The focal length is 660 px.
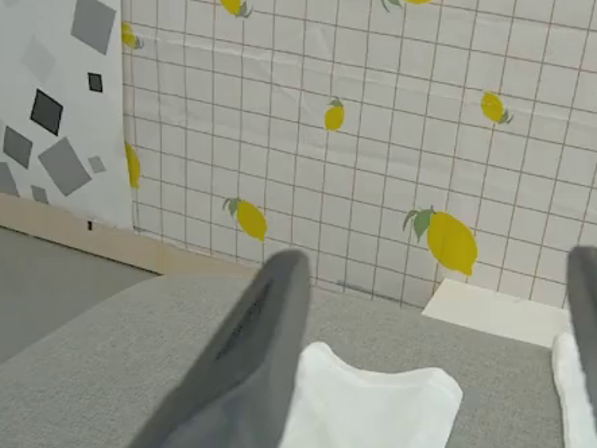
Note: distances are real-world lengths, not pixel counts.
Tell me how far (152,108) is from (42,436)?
0.86 metres

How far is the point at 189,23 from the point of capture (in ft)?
3.51

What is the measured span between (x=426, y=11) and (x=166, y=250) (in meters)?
0.64

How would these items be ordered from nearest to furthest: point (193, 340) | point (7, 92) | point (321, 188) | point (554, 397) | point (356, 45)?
point (554, 397), point (193, 340), point (356, 45), point (321, 188), point (7, 92)

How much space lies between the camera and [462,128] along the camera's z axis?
92.9cm

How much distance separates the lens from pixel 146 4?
42.98 inches

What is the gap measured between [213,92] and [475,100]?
423mm

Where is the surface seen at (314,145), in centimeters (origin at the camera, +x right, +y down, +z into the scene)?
(2.6, -12.5, 104.6)

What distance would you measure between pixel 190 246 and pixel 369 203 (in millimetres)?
363

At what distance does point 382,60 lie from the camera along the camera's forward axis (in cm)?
94.9

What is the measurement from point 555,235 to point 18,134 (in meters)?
0.98

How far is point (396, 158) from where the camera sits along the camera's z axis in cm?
99.1

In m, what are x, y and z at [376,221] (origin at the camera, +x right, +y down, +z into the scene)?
(0.122, -0.005, 1.043)

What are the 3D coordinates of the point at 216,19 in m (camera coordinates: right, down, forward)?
(-0.123, -0.314, 1.047)

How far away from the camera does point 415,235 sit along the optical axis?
1022 mm

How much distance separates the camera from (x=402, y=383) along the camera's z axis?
39.3 cm

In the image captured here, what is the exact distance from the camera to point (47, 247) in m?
1.40

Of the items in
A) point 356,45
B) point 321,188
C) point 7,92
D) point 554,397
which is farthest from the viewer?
point 7,92

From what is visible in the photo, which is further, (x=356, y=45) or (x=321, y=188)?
(x=321, y=188)

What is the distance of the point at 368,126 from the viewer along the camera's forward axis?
99.3cm

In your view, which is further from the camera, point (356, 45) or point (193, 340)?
point (356, 45)

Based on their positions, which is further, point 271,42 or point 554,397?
point 271,42

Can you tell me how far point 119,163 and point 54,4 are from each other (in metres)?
0.28
